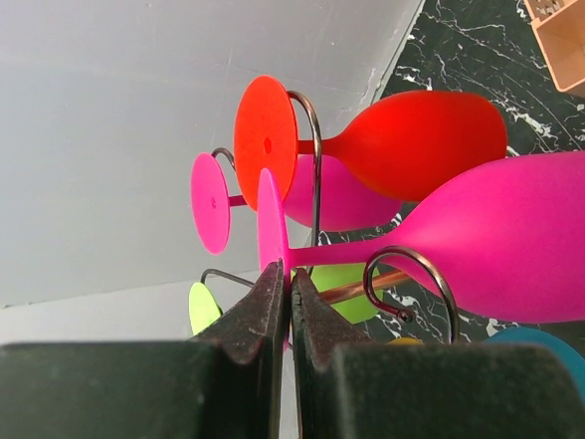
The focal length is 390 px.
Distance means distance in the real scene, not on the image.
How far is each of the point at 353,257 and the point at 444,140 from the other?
5.06 inches

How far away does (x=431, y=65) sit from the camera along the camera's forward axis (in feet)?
1.71

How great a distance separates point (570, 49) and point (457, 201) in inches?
11.85

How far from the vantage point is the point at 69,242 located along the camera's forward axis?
582 mm

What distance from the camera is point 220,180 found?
270 millimetres

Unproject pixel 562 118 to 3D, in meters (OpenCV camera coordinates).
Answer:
(0.275, -0.102, 0.393)

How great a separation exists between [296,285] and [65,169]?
50.3 centimetres

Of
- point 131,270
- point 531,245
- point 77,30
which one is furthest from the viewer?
point 131,270

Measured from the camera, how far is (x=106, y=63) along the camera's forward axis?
45.2 cm

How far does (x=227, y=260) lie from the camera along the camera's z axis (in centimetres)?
76.8

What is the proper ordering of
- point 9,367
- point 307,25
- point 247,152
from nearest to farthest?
point 9,367
point 247,152
point 307,25

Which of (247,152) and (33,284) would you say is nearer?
(247,152)

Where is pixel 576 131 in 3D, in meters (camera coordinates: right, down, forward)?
(0.282, -0.087, 0.383)

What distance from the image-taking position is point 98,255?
0.62 meters

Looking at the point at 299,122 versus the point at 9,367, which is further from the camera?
the point at 299,122

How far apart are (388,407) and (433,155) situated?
0.24 metres

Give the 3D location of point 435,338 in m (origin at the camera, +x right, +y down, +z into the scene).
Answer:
(0.200, 0.167, 0.542)

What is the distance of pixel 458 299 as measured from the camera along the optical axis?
0.541 ft

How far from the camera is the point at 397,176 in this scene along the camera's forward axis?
25.5cm

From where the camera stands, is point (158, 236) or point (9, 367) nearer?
point (9, 367)

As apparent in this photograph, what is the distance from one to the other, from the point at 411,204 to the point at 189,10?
38.2 cm

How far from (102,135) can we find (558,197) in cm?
50.8

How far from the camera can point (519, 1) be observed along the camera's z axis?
0.42 meters
